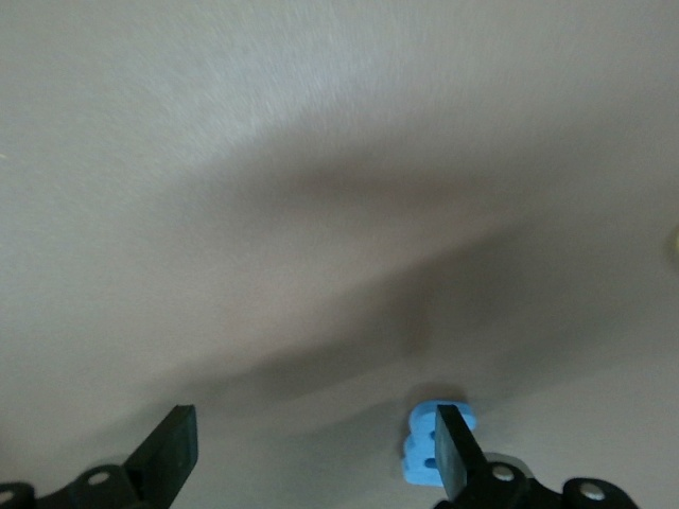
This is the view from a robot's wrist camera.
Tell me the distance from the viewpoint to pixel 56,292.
Maybe 15.2 cm.
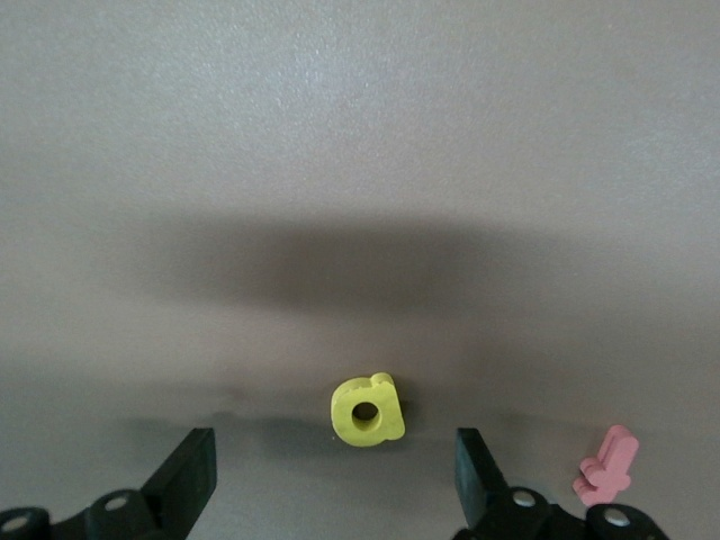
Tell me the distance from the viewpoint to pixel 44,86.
Maybe 13.2 cm.
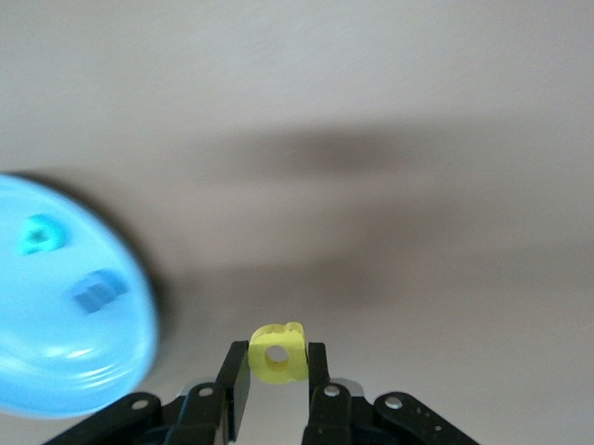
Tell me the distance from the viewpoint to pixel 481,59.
Maybe 20.4 cm.
